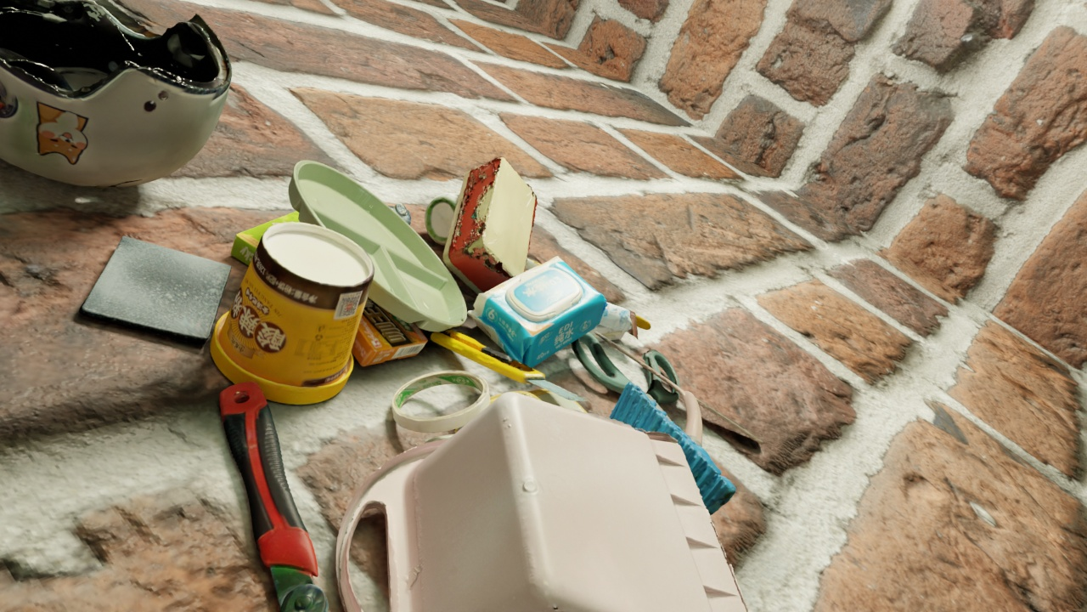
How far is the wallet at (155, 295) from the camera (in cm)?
67.3
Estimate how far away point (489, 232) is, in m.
0.913
